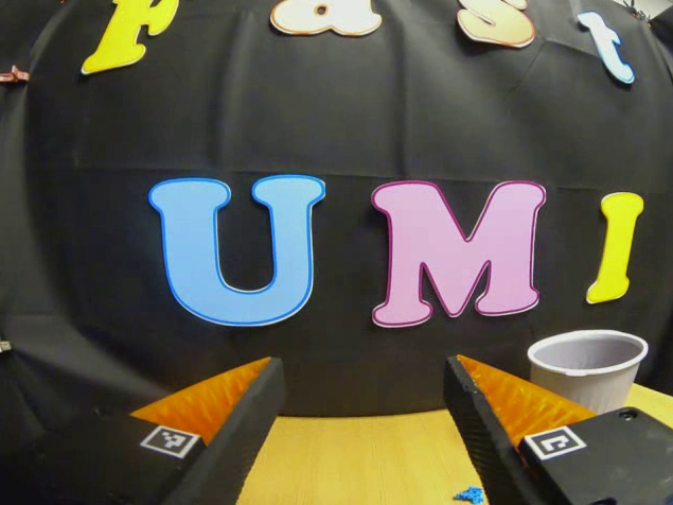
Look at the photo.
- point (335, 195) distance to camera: 53 cm
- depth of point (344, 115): 50 cm
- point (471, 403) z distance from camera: 10 cm
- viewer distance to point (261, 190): 52 cm
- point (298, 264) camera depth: 54 cm
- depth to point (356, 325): 58 cm
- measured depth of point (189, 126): 50 cm
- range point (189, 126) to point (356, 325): 48 cm
